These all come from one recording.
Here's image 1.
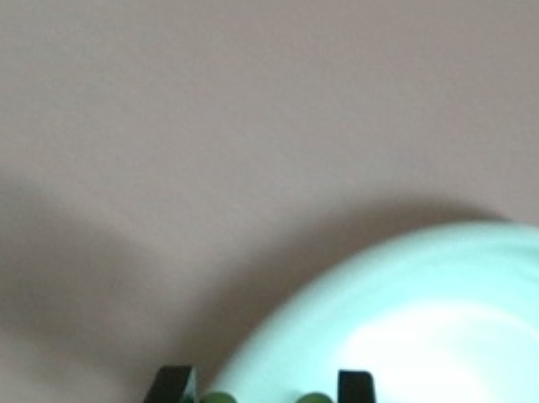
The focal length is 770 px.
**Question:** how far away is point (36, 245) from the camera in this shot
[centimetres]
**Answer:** The camera is 21.7cm from point (36, 245).

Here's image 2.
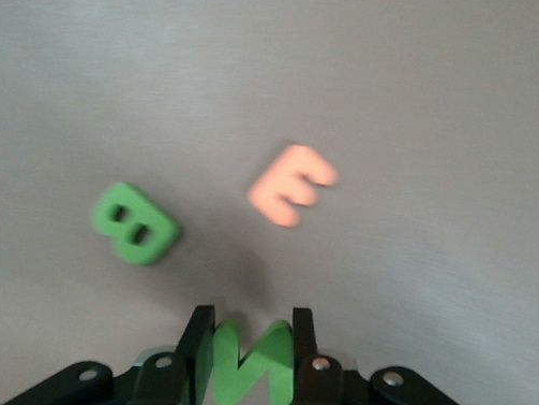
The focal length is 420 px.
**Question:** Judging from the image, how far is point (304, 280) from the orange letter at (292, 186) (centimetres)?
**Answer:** It's about 4.3cm.

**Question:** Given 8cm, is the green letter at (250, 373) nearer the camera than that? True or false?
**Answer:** False.

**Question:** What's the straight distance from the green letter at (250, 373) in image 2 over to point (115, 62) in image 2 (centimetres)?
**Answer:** Close to 13.4cm.

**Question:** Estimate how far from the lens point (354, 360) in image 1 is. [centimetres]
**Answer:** I'd estimate 24.5cm.

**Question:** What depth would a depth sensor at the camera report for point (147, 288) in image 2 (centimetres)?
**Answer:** Its depth is about 18.2cm.

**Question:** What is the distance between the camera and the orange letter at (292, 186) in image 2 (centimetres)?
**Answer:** About 17.3cm.

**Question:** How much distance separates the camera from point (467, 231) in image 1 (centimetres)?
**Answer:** 24.7cm or so.

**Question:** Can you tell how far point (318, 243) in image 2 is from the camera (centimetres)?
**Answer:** It's roughly 18.4cm from the lens.

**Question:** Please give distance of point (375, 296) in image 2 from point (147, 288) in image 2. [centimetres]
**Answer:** It's about 10.1cm.

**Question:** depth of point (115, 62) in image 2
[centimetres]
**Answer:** It's roughly 17.1cm from the lens.

